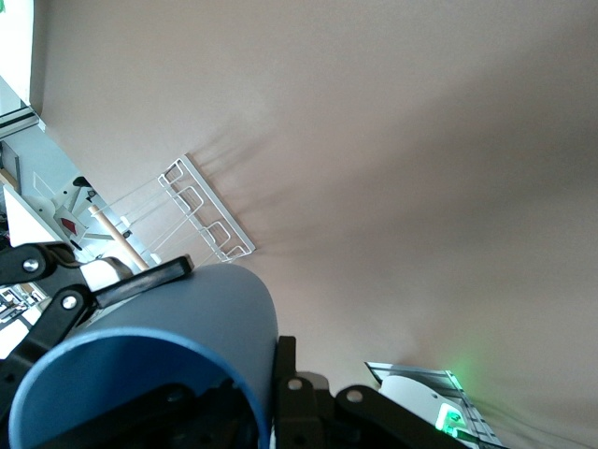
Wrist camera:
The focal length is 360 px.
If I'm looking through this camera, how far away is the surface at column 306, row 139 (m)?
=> The surface at column 306, row 139 sits about 0.486 metres away.
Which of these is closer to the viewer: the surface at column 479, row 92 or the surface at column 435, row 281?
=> The surface at column 479, row 92, it seems.
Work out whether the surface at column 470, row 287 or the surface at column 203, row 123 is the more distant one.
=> Probably the surface at column 203, row 123.
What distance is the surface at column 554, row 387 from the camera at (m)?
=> Somewhere near 0.494 metres.
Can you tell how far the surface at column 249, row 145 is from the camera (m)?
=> Close to 0.559 metres.
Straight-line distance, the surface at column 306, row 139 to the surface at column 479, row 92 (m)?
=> Straight line: 0.222 metres.
